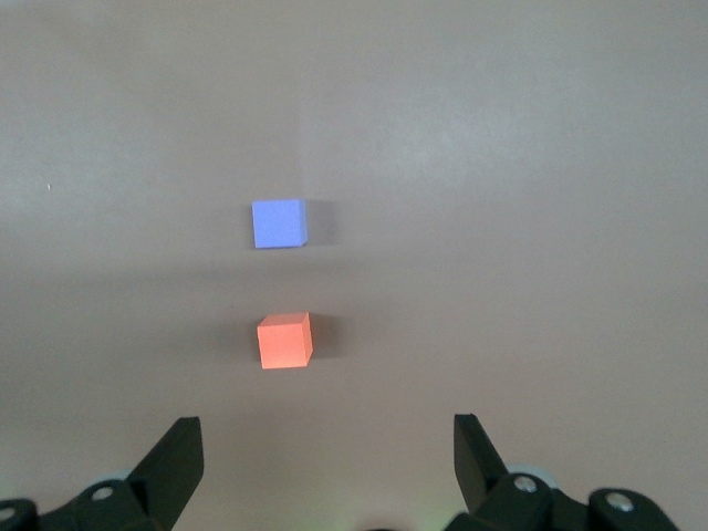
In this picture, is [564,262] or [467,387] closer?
[564,262]

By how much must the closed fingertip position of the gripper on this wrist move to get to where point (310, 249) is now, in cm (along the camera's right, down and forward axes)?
(-5.6, -8.5, 45.2)

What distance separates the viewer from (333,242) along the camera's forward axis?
612 millimetres

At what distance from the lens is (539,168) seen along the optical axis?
58.0cm

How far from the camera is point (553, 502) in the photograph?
0.329ft

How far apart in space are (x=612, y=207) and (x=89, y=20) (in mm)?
755

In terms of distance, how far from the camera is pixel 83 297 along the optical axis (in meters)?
0.643

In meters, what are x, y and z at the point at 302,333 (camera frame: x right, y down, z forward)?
(-0.073, 0.089, 0.575)

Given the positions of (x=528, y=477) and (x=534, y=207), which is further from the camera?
(x=534, y=207)

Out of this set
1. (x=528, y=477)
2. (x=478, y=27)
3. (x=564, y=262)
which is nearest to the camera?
(x=528, y=477)

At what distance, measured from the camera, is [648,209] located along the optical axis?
22.96 inches

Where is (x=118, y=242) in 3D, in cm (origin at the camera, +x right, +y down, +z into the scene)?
(-35.0, -3.6, 62.5)

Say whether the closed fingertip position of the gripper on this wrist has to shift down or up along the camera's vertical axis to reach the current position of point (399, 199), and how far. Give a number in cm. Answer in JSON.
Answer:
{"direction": "up", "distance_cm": 15.4}

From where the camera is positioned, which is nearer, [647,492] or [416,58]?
[416,58]

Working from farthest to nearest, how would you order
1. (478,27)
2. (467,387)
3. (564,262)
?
(467,387) > (564,262) > (478,27)

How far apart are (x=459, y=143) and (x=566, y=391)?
15.68 inches

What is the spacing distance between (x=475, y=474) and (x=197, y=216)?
57.1cm

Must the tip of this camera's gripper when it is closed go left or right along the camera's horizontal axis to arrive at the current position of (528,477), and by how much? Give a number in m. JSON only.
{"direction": "right", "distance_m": 0.056}

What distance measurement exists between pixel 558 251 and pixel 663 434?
33.1cm

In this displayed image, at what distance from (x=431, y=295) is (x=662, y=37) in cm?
44.6

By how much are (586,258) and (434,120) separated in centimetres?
28.9

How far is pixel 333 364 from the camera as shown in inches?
25.43

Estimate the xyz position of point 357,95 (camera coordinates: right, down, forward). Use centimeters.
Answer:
(0.1, -23.1, 57.4)

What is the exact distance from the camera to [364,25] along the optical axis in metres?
0.557

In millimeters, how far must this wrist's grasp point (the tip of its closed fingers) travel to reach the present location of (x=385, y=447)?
552

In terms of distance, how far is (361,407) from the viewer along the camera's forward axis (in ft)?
2.154

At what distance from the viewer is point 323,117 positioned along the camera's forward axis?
0.581 metres
